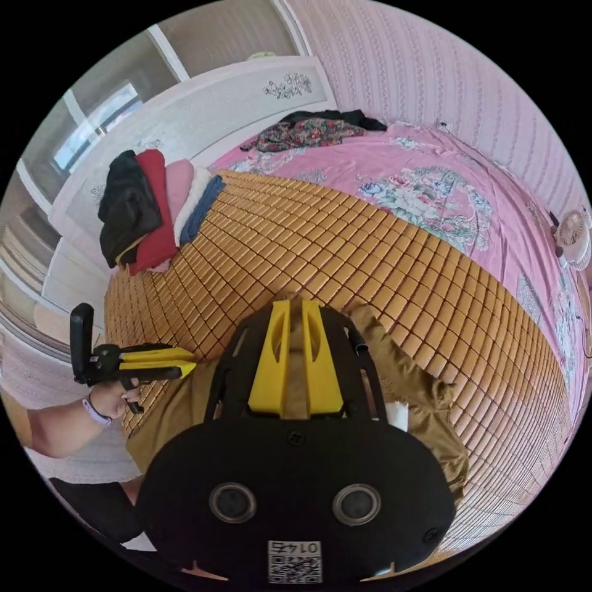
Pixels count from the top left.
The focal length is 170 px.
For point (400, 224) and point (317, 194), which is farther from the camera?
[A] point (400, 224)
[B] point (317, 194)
B
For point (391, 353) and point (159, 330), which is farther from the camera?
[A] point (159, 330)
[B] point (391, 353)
A
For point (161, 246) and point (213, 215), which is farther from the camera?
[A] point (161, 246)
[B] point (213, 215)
B
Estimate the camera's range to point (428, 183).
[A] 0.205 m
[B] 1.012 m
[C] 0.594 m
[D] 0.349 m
D
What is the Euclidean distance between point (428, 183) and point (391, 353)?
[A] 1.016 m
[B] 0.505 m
B
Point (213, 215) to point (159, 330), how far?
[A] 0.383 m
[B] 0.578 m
A
